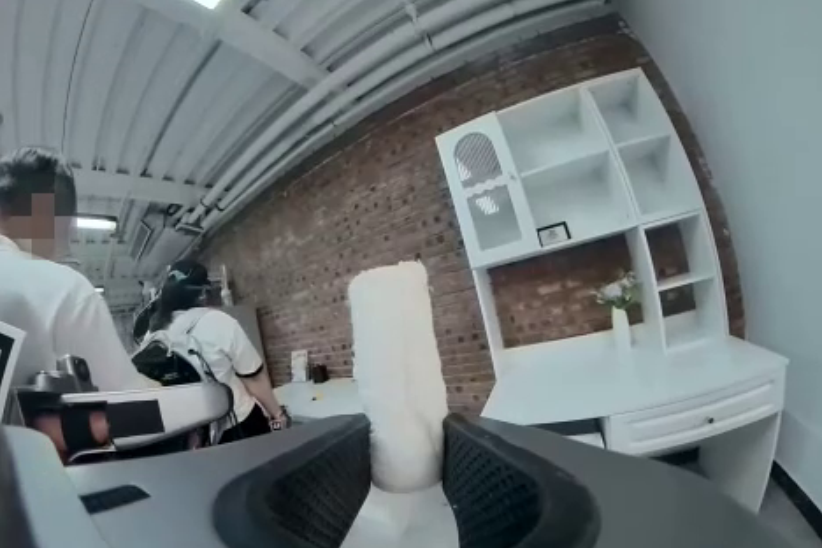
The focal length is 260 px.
Q1. How wide do my fingers need to spread to hold the cylinder? A rough figure will do. Say it as you would aloud.
A1. thirty-six millimetres

Q2. dist the white desk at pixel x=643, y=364 to the cylinder at pixel x=396, y=367? A rough figure will do. Say it as you would aloud.
A2. one thousand one hundred forty-four millimetres

